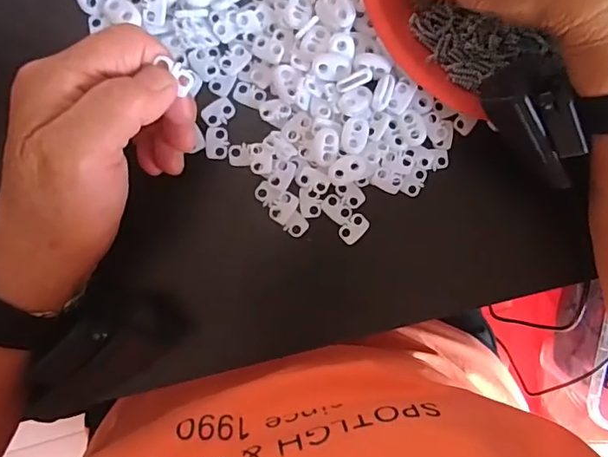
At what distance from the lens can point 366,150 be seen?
28.6cm

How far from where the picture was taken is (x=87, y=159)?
0.197 metres

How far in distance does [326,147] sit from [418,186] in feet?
0.200

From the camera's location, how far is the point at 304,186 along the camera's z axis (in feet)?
0.955

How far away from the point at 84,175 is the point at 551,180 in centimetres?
23.2

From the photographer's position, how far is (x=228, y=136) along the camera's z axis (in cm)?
29.4

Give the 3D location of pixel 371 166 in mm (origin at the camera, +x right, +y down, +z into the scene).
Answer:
(41, -37, 288)

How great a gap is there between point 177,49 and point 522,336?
1.751ft

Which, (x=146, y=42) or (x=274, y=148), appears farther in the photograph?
(x=274, y=148)

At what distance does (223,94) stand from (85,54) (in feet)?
0.316

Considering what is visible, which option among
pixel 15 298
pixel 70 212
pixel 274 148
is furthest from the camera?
pixel 274 148

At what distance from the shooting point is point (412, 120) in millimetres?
288

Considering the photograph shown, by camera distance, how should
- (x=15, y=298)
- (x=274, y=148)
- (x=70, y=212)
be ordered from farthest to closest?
(x=274, y=148) → (x=15, y=298) → (x=70, y=212)

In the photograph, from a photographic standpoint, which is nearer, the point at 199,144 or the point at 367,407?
the point at 367,407

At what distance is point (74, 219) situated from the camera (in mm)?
204

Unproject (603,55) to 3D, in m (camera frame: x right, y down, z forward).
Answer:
(0.131, -0.076, 0.202)

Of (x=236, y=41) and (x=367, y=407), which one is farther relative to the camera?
(x=236, y=41)

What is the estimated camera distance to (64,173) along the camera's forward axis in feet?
0.638

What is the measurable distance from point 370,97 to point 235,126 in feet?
0.267

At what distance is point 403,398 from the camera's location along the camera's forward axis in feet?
0.812

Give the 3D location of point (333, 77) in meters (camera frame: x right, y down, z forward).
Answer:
(0.018, -0.088, 0.284)

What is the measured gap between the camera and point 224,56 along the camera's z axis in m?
0.292

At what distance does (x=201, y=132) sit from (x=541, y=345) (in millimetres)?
499
